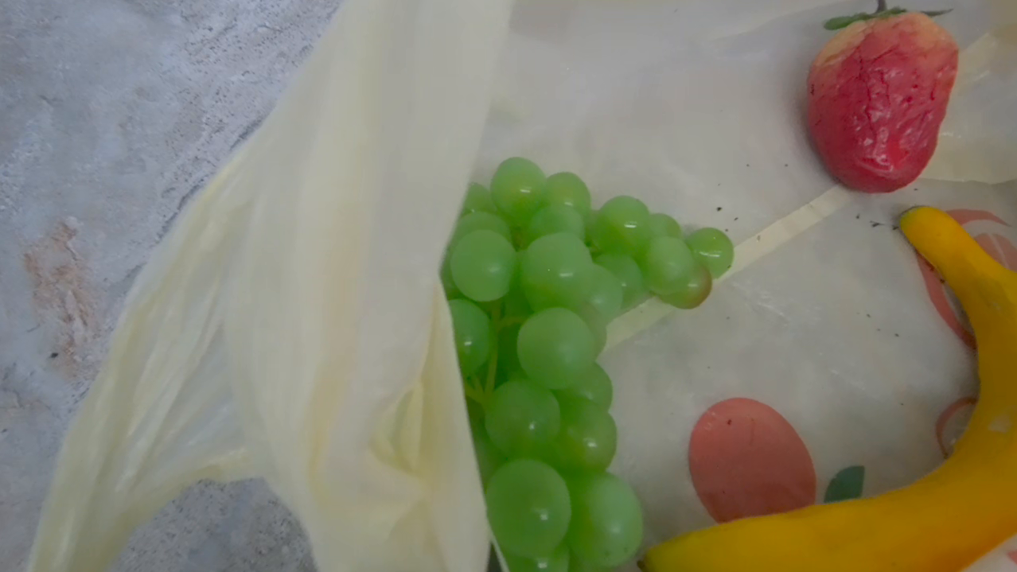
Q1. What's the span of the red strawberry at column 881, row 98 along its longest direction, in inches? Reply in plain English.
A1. In real life, the red strawberry at column 881, row 98 is about 2.9 in long.

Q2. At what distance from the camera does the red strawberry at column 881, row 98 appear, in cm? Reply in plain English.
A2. The range from the camera to the red strawberry at column 881, row 98 is 21.6 cm.

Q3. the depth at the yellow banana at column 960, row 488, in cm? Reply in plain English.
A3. The depth of the yellow banana at column 960, row 488 is 15.9 cm.

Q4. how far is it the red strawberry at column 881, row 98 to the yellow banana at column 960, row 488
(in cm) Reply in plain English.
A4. The distance separating the red strawberry at column 881, row 98 and the yellow banana at column 960, row 488 is roughly 13.8 cm.

